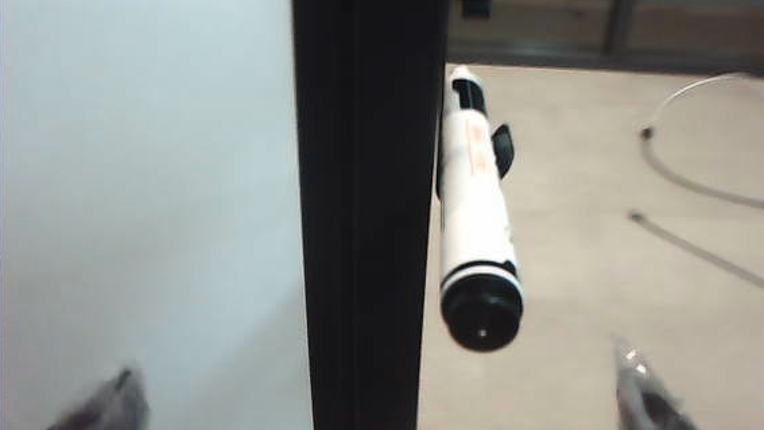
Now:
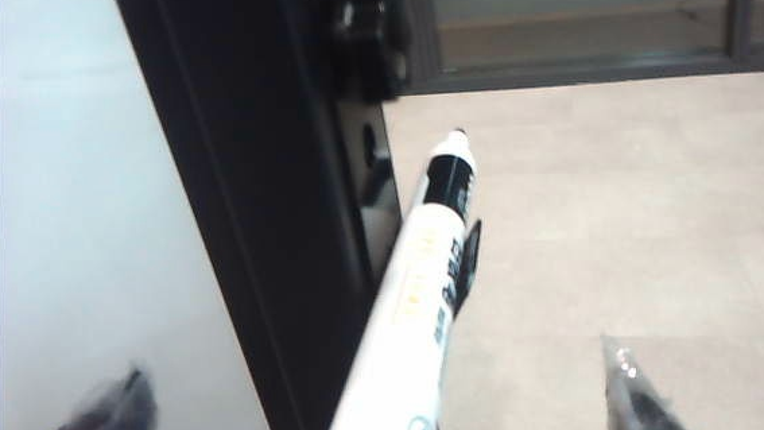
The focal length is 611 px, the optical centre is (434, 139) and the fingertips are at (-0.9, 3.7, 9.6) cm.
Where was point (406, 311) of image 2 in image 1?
[479, 170]
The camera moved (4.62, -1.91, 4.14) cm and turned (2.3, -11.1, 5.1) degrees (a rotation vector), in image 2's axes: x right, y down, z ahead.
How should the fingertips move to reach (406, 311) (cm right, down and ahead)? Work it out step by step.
Same point in image 1: (479, 170)
Lens distortion: small
Without the rotation = (479, 170) rotated by (-2.3, 11.1, -5.1) degrees = (605, 187)
Shift in x = 605 - 406 = 199 px
Pixels from centre = 605 - 434 = 171 px
Depth = (focal length · move right - pixels from centre · move ahead) / shift = (611 · 4.62 - 171 · 4.14) / 199 = (2822.82 - 707.94) / 199 = 2114.88 / 199 = 10.6 cm
Right of the camera = (x - centre x) · depth / focal length = (406 - 434) · 10.6 / 611 = -0.5 cm
Down from the camera = (y - centre y) · depth / focal length = (311 - 139) · 10.6 / 611 = 3.0 cm
From the fingertips = (right, down, depth) - fingertips = (-0.5, 3.0, 10.6) - (-0.9, 3.7, 9.6) = (0.4, -0.7, 1.0) cm
Between the fingers? maybe
